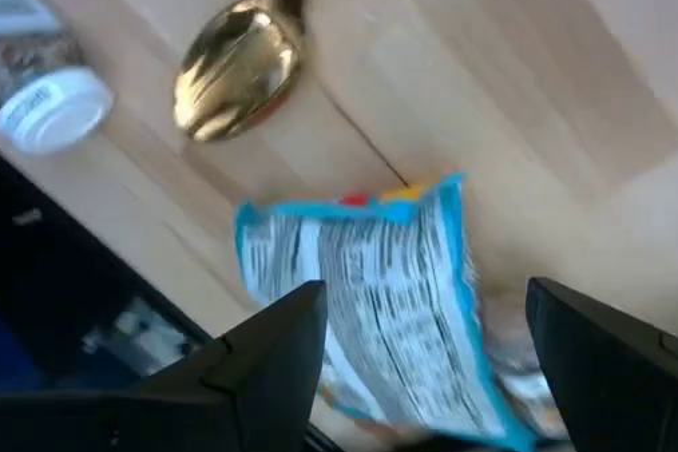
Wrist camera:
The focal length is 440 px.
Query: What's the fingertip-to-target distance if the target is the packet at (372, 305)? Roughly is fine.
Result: 2 inches
